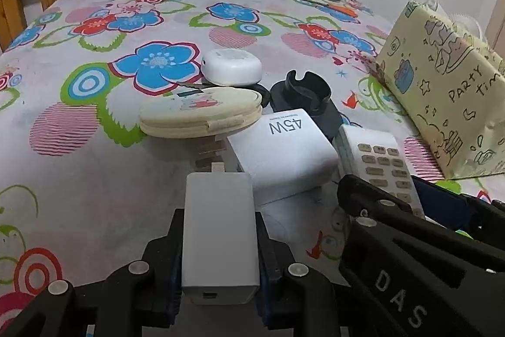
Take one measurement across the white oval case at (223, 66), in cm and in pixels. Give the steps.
Real size ≈ 4.7 cm
Endpoints: (201, 65), (262, 69)
Size in the image = sqrt((262 - 201)^2 + (69 - 65)^2) = 61 px
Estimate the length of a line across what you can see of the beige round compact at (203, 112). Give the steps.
Real size ≈ 6.8 cm
Endpoints: (138, 125), (260, 102)
Size in the image = sqrt((260 - 138)^2 + (125 - 102)^2) = 124 px
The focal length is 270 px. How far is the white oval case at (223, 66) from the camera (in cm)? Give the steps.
Depth = focal length * real size / size in the image = 270 * 4.7 / 61 = 20.8 cm
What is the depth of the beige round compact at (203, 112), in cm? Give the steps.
Depth = focal length * real size / size in the image = 270 * 6.8 / 124 = 14.8 cm
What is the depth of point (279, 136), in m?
0.139
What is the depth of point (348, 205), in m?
0.121
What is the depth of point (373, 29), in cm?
38.5
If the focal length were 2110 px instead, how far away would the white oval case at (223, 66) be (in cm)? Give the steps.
Depth = focal length * real size / size in the image = 2110 * 4.7 / 61 = 162.6 cm
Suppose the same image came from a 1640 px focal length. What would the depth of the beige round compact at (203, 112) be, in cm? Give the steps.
Depth = focal length * real size / size in the image = 1640 * 6.8 / 124 = 89.9 cm
